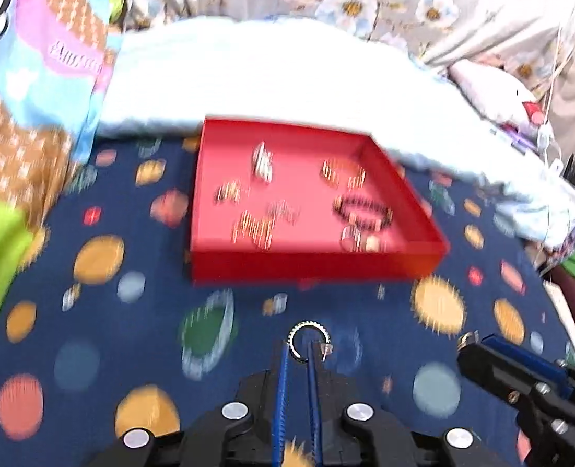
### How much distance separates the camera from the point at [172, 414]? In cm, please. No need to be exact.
18 cm.

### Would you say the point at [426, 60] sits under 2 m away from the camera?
Yes.

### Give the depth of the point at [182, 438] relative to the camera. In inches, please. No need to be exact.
3 in.

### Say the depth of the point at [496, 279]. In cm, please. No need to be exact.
35 cm.

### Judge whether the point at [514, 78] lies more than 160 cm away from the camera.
No.

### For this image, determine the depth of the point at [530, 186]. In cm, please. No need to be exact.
58 cm.

